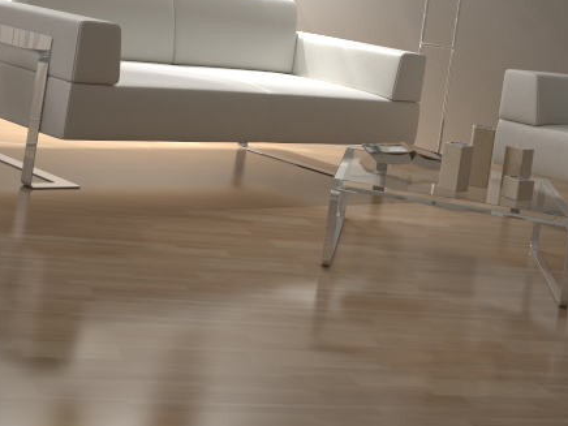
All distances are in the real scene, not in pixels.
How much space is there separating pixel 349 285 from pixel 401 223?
1.02m

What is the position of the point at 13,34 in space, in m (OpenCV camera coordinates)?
(-0.93, -0.60, 3.88)

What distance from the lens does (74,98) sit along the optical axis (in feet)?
12.0

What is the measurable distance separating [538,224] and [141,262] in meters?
1.57

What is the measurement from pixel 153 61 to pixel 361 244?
136 centimetres

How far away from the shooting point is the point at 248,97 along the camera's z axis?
418 cm

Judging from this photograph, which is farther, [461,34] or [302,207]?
[461,34]

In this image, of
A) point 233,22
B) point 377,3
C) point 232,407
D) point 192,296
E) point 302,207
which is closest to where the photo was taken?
point 232,407

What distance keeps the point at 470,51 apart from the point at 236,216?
9.00ft

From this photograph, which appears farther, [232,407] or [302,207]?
[302,207]

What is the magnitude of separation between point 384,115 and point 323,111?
36 cm

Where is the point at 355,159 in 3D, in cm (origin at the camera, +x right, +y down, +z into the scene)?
(23, -18, 377)

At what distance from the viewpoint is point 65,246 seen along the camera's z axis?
3146 mm

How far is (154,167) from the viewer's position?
14.9ft

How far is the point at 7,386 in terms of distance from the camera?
84.0 inches

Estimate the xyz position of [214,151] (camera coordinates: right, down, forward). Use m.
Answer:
(-0.31, -0.27, 5.17)

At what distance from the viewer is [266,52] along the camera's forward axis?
5013mm

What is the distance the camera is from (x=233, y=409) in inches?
86.3

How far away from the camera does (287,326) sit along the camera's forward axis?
2744 mm

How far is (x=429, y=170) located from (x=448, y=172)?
1.21ft

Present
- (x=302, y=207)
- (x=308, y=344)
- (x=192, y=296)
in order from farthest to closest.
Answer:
(x=302, y=207)
(x=192, y=296)
(x=308, y=344)

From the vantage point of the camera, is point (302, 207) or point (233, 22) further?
point (233, 22)

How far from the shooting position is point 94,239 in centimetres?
328
